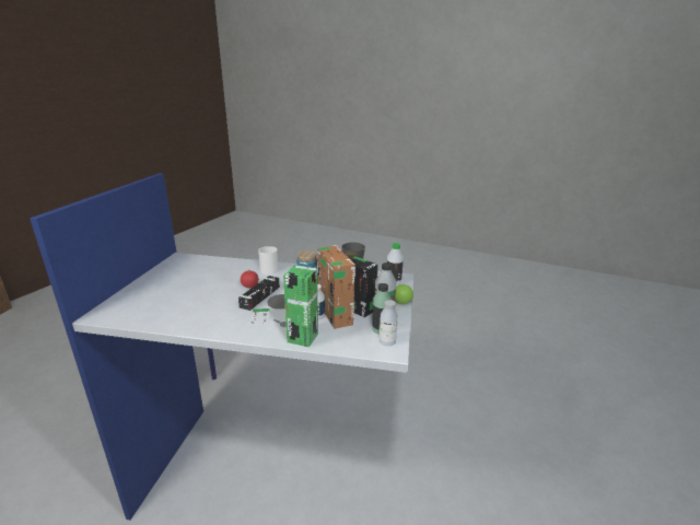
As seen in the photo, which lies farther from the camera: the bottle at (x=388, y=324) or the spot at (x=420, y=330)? the spot at (x=420, y=330)
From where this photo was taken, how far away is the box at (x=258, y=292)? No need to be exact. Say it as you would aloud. four feet
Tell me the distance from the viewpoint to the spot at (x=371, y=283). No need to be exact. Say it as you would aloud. four feet
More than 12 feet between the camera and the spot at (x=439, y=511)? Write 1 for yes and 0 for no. 0
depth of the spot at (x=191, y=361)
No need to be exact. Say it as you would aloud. six feet
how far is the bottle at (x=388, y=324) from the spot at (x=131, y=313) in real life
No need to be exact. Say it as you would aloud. three feet
